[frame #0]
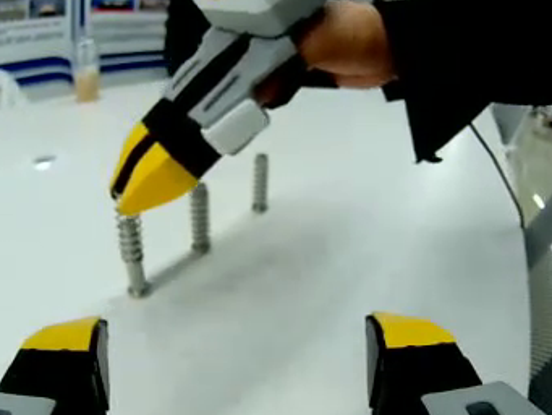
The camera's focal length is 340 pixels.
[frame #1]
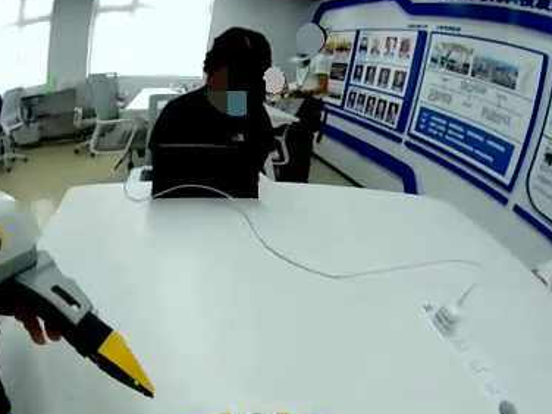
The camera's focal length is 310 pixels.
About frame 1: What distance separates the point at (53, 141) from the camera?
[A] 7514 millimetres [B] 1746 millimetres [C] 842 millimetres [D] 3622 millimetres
D
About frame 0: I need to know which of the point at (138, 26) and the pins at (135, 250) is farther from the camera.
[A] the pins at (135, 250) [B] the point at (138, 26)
B
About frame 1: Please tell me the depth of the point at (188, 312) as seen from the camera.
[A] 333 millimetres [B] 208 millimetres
A
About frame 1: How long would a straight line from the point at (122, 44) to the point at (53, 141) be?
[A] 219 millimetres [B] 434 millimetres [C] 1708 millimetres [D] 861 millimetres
C
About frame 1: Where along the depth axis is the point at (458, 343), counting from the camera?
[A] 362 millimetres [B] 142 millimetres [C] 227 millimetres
A
